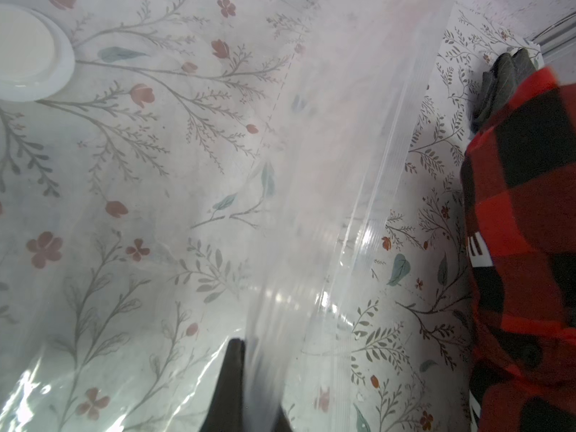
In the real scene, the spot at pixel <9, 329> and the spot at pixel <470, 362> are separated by 13.2 inches, point to point.
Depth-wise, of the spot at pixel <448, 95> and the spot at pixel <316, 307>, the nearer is the spot at pixel <316, 307>.
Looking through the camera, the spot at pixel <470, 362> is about 9.6 inches away.
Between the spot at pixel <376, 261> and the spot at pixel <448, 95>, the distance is 8.5 inches.
